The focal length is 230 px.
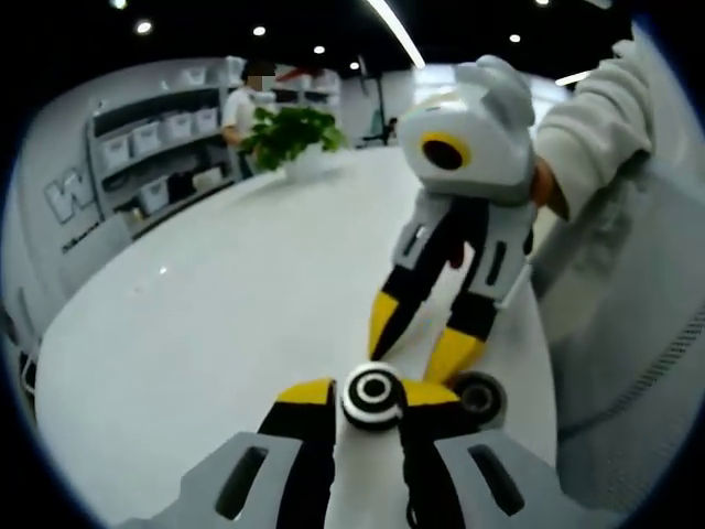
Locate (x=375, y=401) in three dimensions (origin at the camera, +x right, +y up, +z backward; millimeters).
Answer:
(8, -73, -117)

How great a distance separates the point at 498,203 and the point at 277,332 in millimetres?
201

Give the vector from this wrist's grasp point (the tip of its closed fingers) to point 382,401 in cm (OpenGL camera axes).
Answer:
(0.9, -1.5, -0.1)

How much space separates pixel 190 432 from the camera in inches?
4.26

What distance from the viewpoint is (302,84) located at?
255.1cm

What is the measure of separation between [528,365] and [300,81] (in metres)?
3.839

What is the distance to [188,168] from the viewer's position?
1.943 metres

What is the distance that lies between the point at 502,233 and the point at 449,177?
0.045m

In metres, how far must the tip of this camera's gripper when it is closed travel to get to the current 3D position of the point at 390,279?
0.075

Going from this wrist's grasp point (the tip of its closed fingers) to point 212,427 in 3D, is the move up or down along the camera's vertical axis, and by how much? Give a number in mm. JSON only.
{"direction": "down", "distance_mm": 55}

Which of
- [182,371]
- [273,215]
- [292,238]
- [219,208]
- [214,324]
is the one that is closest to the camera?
[182,371]

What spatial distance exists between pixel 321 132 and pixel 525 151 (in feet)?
2.311

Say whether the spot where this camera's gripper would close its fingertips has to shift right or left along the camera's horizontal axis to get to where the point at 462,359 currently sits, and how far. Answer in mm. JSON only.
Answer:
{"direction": "right", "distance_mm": 52}

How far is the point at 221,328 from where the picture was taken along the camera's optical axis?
20.3 cm

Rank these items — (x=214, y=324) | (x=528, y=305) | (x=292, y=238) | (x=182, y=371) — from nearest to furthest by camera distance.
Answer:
(x=182, y=371)
(x=528, y=305)
(x=214, y=324)
(x=292, y=238)

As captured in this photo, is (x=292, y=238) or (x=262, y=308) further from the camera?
(x=292, y=238)

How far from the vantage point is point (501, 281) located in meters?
0.111

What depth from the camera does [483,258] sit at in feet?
0.398

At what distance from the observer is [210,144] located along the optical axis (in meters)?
2.087

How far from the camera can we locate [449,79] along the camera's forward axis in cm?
332.5

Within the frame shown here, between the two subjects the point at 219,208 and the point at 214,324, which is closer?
the point at 214,324

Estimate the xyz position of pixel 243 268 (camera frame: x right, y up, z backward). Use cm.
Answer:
(-16.4, 0.3, -30.1)

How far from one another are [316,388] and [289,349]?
0.094m

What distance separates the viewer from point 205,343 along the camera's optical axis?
18.7cm

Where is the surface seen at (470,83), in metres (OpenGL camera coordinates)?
(0.061, 0.104, -0.088)

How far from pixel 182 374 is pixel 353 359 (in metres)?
0.163

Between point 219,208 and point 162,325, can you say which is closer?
point 162,325
